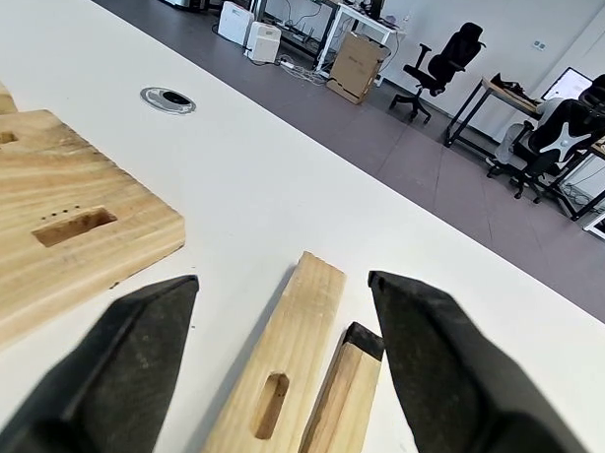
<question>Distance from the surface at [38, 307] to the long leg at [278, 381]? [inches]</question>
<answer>4.4</answer>
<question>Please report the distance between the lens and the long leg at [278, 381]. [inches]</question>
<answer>5.4</answer>
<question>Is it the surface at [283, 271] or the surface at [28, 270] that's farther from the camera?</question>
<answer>surface at [283, 271]</answer>
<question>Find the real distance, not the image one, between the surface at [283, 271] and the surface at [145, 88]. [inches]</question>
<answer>10.6</answer>
